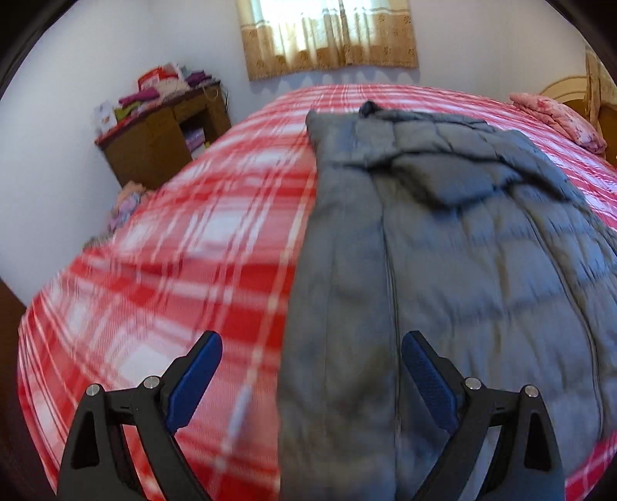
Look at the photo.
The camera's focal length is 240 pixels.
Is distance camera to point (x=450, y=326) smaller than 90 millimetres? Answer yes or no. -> No
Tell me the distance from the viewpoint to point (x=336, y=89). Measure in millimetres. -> It's 902 millimetres away.
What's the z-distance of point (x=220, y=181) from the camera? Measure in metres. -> 0.323 metres or so.
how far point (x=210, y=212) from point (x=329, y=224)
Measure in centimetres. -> About 16.5 centimetres.
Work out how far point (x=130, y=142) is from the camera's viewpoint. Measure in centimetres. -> It's 112.2 centimetres away.
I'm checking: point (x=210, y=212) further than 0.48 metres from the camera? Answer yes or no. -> No
